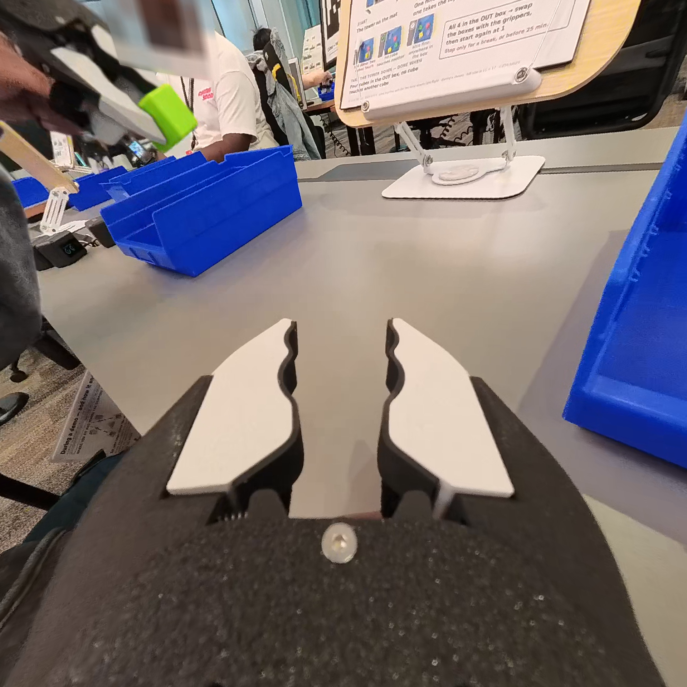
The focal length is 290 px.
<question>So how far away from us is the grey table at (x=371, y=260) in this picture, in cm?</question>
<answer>36.2 cm</answer>
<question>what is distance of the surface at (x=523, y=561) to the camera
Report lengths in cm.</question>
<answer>4.7 cm</answer>
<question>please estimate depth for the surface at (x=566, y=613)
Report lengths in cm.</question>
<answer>4.2 cm</answer>
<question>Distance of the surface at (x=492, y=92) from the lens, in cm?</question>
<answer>31.6 cm</answer>
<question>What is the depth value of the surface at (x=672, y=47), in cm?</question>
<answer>109.9 cm</answer>
